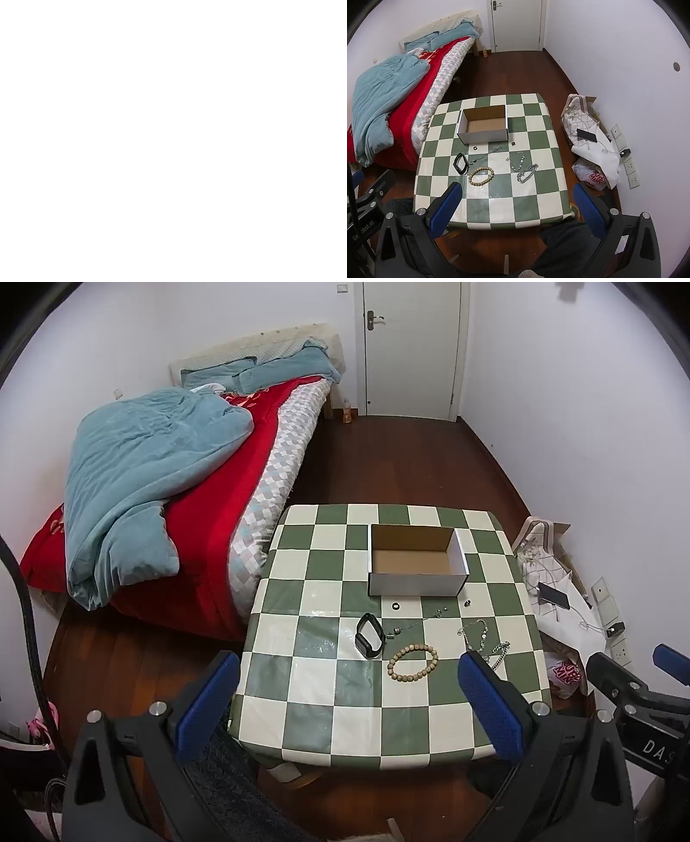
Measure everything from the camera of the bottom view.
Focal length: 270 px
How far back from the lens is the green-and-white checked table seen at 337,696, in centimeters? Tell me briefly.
39.6cm.

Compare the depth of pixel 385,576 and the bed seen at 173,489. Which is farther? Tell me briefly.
I'd go with the bed seen at 173,489.

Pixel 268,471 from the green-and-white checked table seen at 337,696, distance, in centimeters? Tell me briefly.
67.9cm or so.

